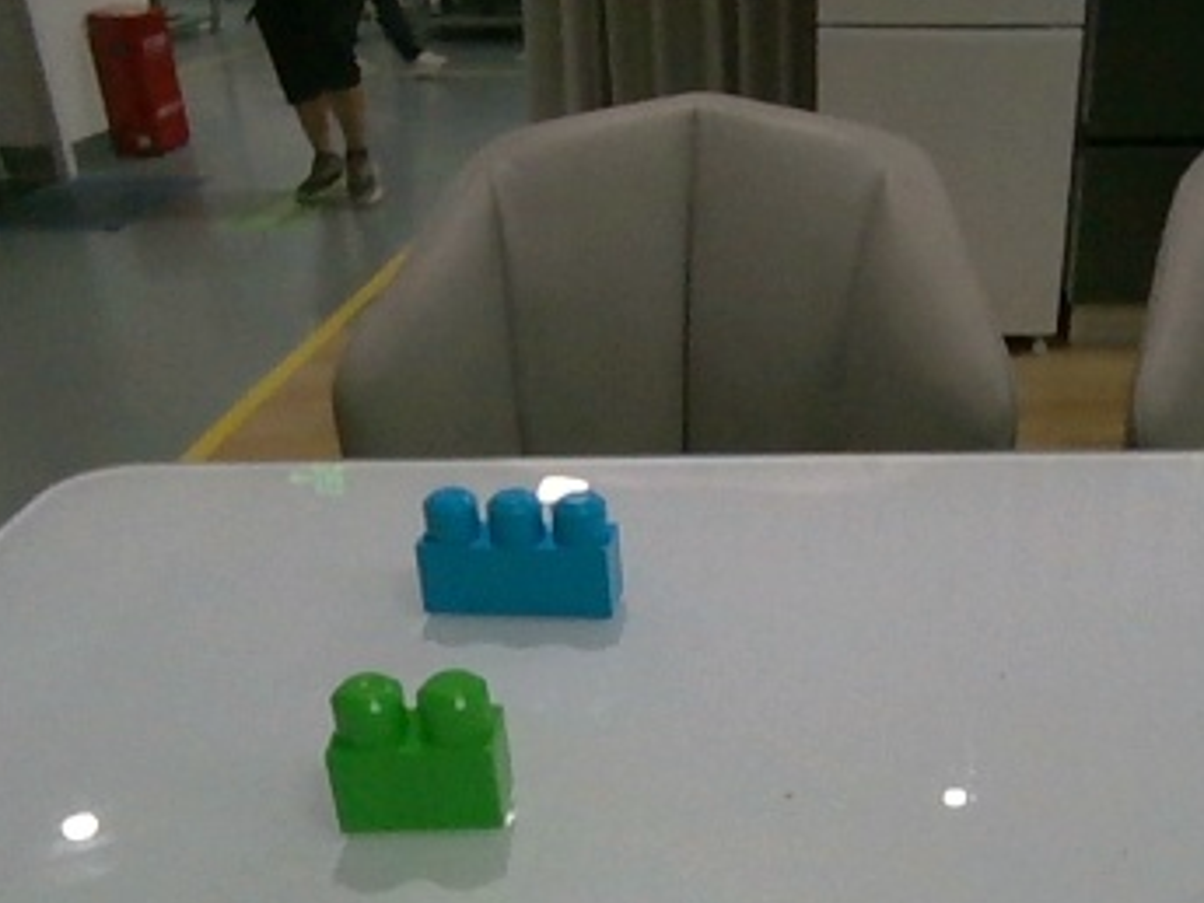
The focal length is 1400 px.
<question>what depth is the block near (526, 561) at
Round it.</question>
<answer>Estimated at 0.67 metres.</answer>
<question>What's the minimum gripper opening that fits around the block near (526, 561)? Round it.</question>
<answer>The block near (526, 561): about 0.06 metres.</answer>
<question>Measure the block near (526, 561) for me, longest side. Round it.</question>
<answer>It's 0.10 metres long.</answer>
